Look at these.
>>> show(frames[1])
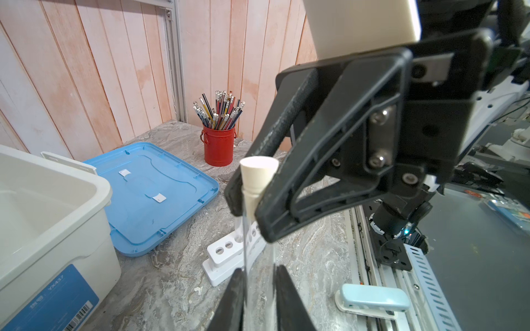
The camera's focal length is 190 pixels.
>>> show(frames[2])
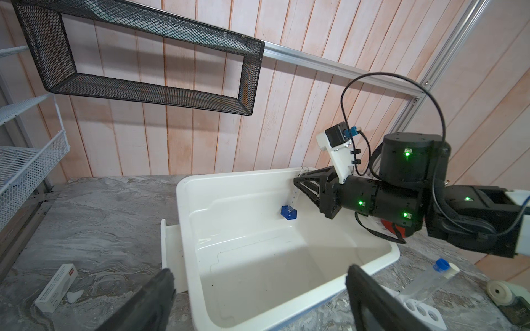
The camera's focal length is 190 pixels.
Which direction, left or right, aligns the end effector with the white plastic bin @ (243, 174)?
Left

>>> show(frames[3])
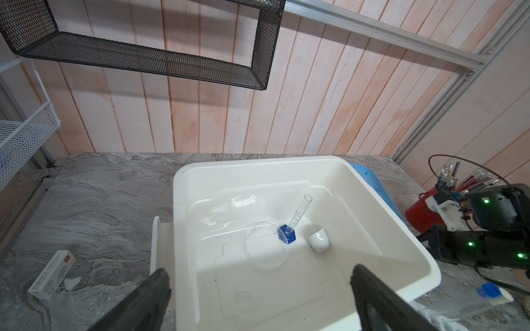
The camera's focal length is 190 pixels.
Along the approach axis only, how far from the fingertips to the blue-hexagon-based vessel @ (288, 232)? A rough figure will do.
0.26 m

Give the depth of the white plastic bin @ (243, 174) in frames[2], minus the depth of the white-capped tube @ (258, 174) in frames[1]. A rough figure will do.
0.30 m

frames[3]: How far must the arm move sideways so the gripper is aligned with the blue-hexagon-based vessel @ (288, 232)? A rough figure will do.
Right by 0.07 m

